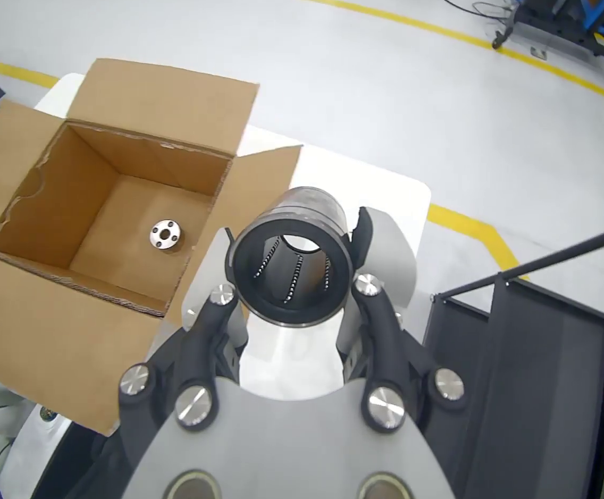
Comparing how far the point at [506, 101] and the point at [76, 82] are from the camera, the farther is the point at [506, 101].
Of the point at [51, 158] and the point at [226, 58], nearest the camera position is the point at [51, 158].
The distance between the lens and the point at [183, 257] is 46.7 cm.
